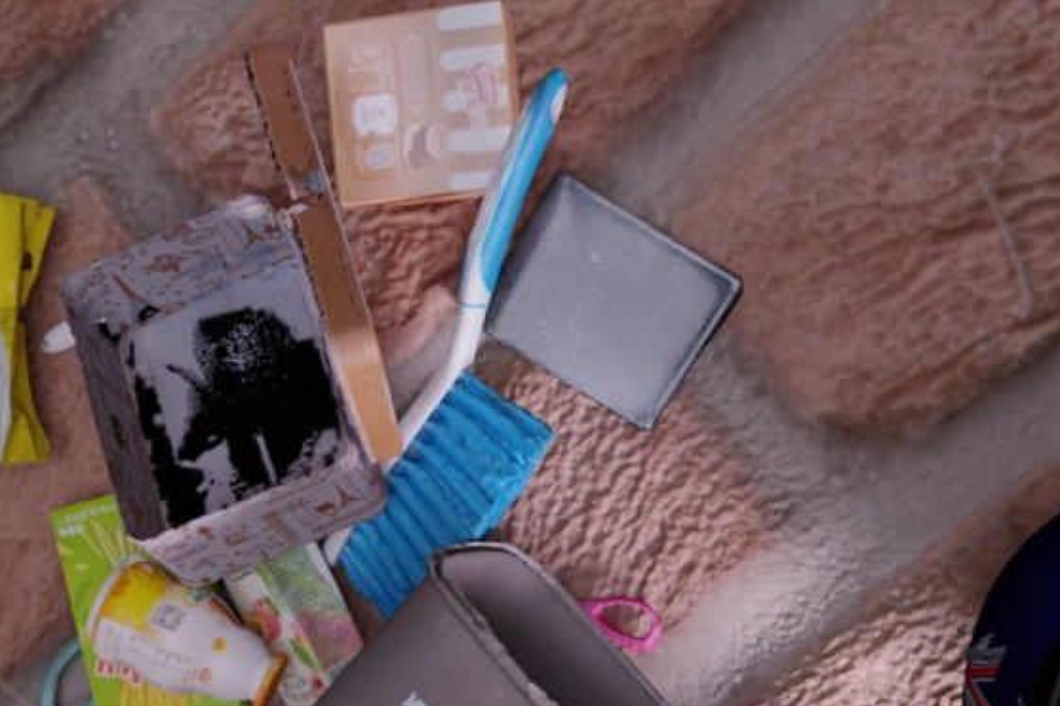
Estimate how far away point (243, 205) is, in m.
0.991
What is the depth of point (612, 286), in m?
0.947
